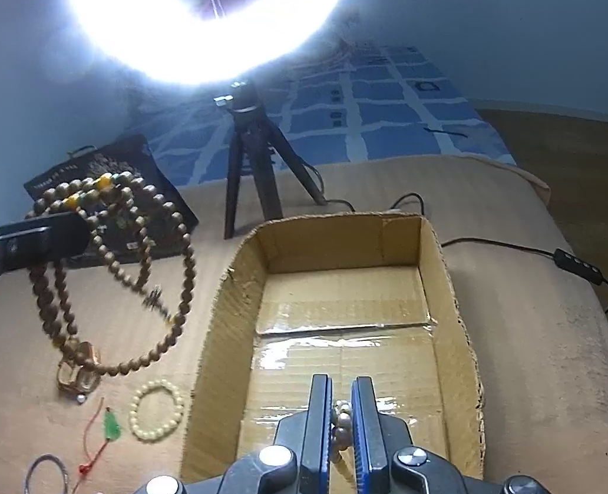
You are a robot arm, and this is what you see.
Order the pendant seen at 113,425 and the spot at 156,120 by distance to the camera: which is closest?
The pendant seen at 113,425
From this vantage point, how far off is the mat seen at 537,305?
29.1 cm
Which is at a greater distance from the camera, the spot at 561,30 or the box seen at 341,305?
The spot at 561,30
